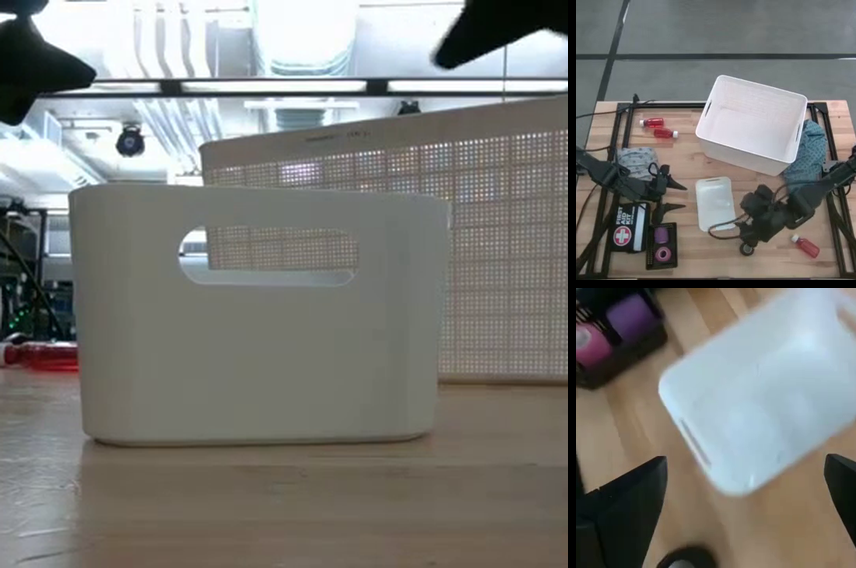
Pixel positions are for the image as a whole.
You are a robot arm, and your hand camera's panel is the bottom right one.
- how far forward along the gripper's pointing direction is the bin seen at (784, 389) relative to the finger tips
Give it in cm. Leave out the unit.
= 19.9
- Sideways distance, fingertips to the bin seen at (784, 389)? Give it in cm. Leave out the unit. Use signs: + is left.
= -5.5
